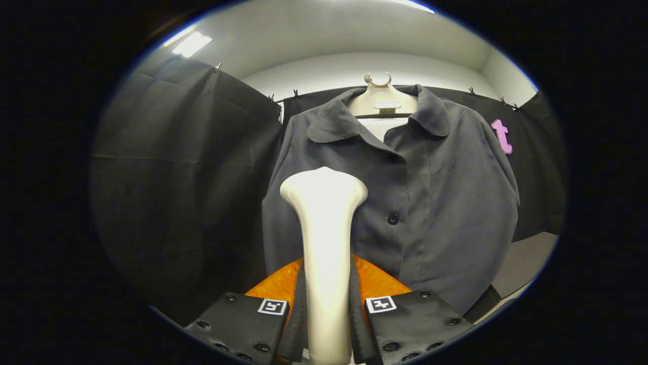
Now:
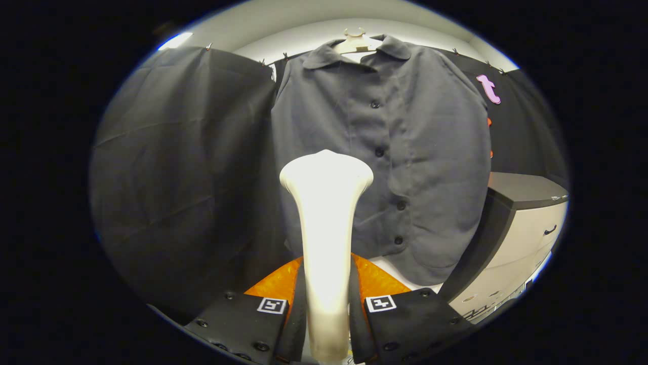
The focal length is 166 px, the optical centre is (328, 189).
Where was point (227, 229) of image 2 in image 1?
[213, 278]
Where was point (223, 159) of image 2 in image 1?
[214, 212]
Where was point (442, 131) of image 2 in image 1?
[462, 249]
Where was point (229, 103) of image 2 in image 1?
[228, 147]
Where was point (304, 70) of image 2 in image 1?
[308, 142]
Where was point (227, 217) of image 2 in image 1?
[214, 268]
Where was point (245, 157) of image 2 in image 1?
[238, 210]
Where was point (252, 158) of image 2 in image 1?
[247, 212]
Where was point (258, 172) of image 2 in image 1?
[251, 225]
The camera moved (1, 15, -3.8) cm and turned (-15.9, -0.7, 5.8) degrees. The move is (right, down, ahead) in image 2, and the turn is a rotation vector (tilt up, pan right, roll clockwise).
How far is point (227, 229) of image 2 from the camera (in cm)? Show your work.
Match in image 1: (213, 278)
Lens distortion: too large to triangulate
Depth: about 72.4 cm
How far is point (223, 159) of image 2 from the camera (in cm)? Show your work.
Match in image 1: (214, 212)
Lens distortion: too large to triangulate
Depth: about 64.2 cm
